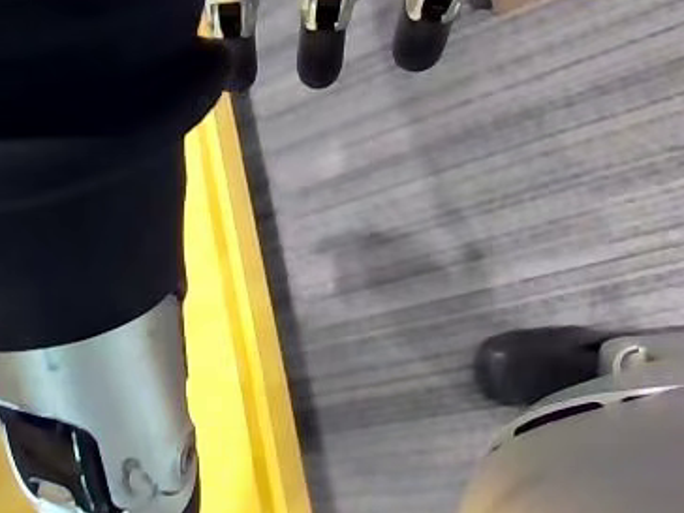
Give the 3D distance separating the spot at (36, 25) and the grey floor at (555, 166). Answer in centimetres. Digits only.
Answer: 61.5
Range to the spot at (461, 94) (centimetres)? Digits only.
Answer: 63.8
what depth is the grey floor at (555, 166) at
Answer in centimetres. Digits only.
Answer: 60.8
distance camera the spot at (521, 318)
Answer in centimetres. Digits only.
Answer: 60.4
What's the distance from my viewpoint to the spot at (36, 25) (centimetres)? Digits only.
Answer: 4.3
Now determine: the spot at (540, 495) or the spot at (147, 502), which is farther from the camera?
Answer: spot at (540, 495)
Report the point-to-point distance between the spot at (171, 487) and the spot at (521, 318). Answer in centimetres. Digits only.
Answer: 56.3
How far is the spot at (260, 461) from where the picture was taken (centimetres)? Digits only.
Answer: 45.5
